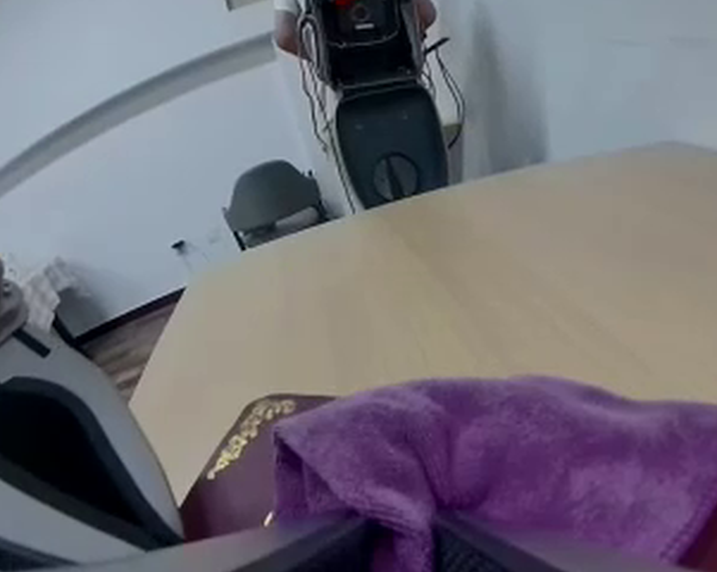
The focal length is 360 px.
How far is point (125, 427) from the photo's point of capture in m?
0.128

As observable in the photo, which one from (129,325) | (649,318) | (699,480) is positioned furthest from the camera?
(129,325)

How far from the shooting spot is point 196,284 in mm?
523

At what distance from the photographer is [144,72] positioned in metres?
2.169

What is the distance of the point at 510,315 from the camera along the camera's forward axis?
25.5cm

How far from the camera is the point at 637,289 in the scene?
236mm

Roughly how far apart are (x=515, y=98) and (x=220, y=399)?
1.415 metres

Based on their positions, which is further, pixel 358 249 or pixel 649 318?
pixel 358 249

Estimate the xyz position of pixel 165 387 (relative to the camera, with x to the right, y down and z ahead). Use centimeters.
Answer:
(-18.1, 8.9, 30.6)

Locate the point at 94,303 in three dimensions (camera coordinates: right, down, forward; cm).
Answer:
(-219.8, 9.4, 266.6)

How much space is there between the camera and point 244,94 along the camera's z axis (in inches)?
92.74

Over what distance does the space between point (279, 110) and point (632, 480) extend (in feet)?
9.009

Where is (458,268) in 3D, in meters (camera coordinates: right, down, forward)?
(0.098, -0.019, 0.343)

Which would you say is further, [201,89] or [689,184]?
[201,89]

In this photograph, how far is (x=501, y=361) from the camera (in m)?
0.218

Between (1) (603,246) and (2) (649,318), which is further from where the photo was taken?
(1) (603,246)

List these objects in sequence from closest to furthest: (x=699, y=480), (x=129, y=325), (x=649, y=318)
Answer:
(x=699, y=480)
(x=649, y=318)
(x=129, y=325)

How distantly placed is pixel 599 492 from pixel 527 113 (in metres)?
1.392

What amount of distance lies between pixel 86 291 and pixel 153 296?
59.1cm

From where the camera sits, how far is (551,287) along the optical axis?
272mm

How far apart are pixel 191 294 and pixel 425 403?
18.24 inches

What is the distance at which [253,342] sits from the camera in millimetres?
329

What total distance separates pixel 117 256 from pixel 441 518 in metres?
3.144
